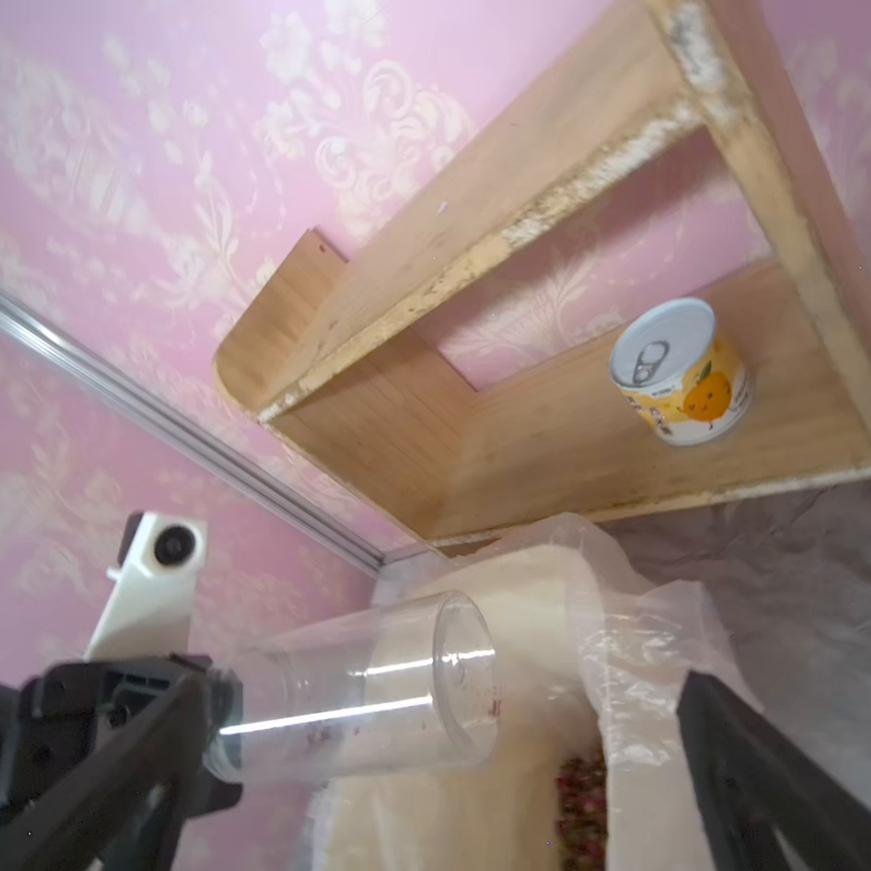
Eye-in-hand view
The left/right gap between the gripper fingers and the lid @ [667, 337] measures 15.3 cm right.
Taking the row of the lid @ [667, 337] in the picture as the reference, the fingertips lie below it.
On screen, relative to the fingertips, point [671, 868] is lower.
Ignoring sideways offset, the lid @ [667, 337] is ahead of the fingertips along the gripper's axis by 26.2 cm.
